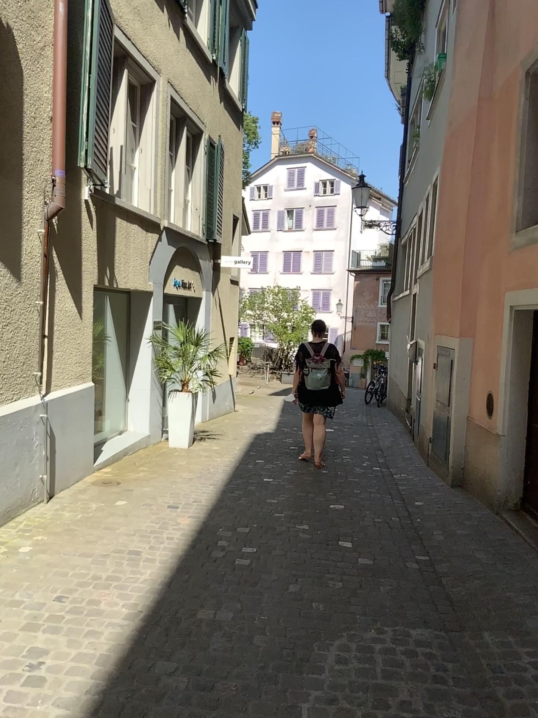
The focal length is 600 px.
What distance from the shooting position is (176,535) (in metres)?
4.12

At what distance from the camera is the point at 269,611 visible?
3.05 m

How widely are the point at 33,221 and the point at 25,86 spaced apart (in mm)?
926

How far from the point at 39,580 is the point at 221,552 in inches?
44.3

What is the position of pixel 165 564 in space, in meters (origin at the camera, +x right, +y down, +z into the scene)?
(-0.63, 1.25, 3.62)

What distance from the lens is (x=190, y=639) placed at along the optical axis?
270 cm

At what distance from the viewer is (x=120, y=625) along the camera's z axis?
281 cm

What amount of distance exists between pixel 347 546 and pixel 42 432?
2442 mm

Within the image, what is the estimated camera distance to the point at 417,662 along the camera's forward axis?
2615 millimetres

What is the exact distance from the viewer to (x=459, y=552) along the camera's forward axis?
4.07 m

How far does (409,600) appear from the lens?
3.29m

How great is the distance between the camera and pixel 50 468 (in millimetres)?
4789

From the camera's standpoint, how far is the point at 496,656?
269 cm

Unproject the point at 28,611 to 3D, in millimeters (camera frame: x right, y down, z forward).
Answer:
(-1161, 1219, 2869)

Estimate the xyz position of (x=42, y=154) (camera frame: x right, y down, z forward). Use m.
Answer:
(-1.74, -1.54, 4.56)
